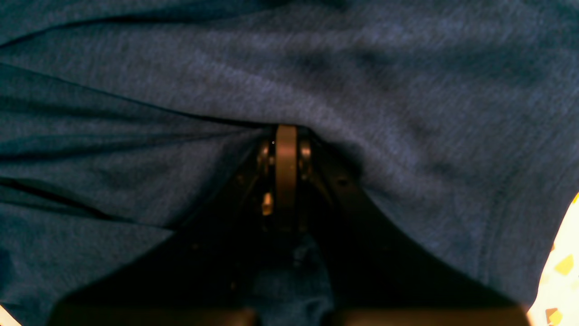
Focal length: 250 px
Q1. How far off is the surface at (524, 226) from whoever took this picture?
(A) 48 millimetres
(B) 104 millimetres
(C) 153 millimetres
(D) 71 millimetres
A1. B

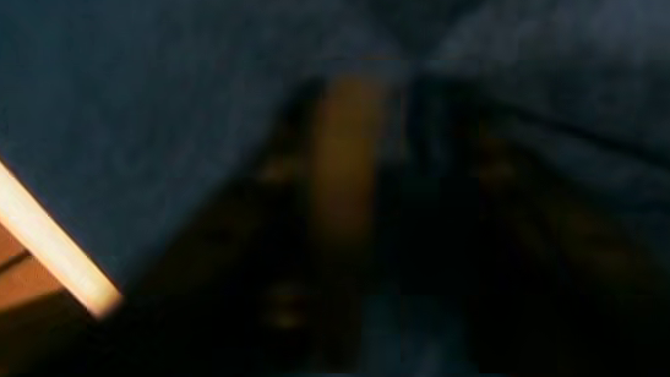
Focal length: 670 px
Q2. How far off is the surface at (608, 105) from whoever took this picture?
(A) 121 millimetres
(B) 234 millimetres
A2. A

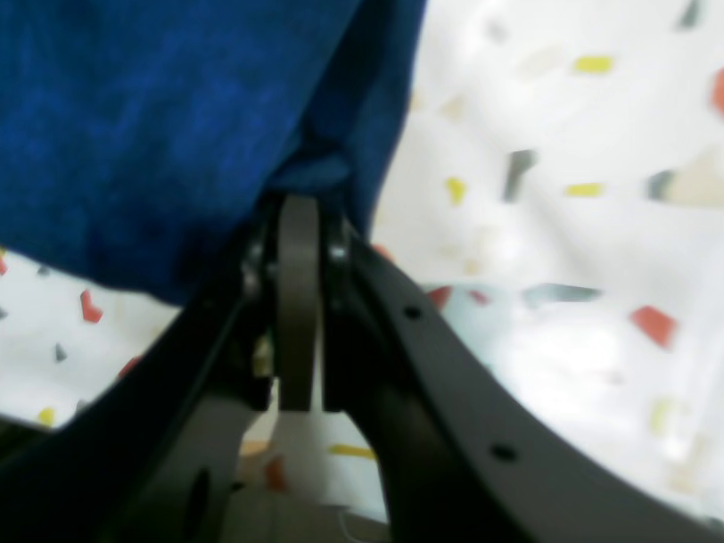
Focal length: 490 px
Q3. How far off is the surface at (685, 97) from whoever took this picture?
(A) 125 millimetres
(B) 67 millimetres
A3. A

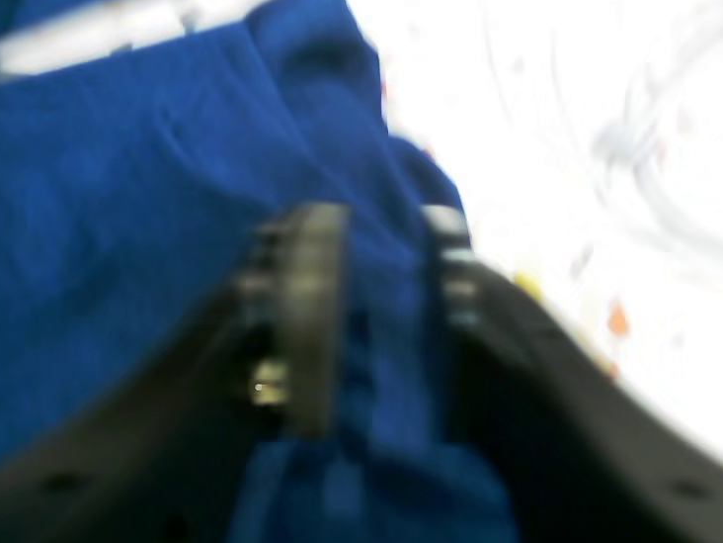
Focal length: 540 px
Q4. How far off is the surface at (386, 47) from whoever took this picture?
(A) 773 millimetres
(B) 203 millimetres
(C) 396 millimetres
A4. B

